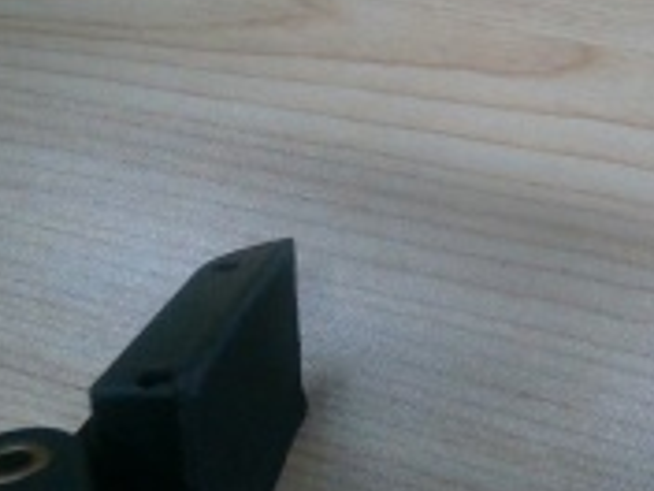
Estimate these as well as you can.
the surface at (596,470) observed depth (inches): 4
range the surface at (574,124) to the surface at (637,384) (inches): 2
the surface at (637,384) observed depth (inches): 4
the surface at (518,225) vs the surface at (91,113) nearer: surface at (518,225)
